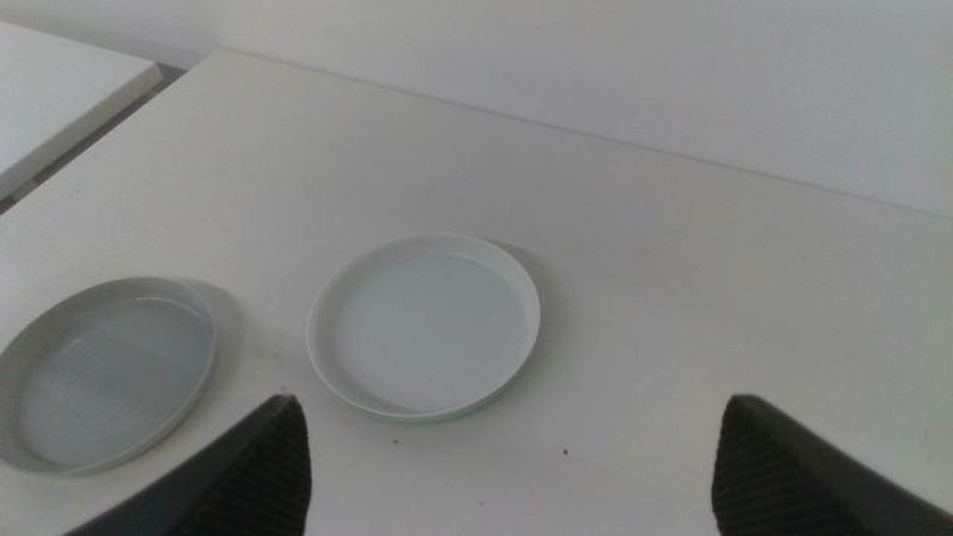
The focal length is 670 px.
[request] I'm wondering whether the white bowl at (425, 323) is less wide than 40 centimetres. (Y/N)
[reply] Y
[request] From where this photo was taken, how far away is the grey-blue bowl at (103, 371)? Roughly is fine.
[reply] The grey-blue bowl at (103, 371) sits about 55 centimetres away.
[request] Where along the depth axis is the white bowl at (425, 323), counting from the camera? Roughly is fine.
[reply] 56 centimetres, roughly.
